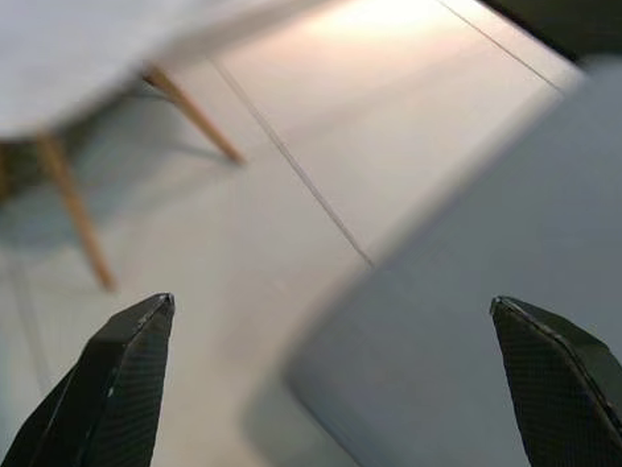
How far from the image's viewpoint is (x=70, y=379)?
0.079 meters

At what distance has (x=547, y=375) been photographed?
92mm

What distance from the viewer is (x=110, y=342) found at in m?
0.085

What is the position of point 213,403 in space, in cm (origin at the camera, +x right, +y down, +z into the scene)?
(-16.5, 28.7, 89.5)

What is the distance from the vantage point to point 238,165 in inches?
49.04

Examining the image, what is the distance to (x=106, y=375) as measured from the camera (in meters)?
0.079

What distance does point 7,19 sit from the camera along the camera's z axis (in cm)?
86.6

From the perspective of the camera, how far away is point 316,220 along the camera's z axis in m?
1.107

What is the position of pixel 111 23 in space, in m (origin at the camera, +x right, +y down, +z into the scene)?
(-0.322, -0.340, 0.856)

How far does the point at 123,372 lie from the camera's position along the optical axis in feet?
0.267

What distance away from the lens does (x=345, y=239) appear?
1066 millimetres

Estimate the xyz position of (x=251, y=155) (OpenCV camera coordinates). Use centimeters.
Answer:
(-14.0, -18.5, 126.1)

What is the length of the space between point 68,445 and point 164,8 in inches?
35.58
